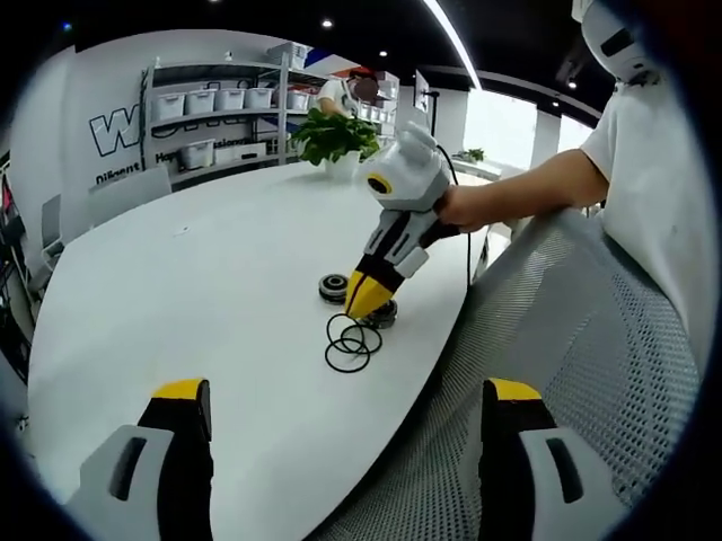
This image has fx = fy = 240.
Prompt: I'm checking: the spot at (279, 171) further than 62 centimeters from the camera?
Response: yep

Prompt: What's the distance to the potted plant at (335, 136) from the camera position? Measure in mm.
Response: 792 millimeters.

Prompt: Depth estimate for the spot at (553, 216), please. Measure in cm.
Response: Maybe 23.9 centimeters.

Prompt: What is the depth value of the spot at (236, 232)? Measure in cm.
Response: 45.6 centimeters or so.

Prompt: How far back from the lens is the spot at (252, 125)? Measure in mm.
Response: Close to 2346 millimeters.

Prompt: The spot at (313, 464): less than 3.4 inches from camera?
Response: nope

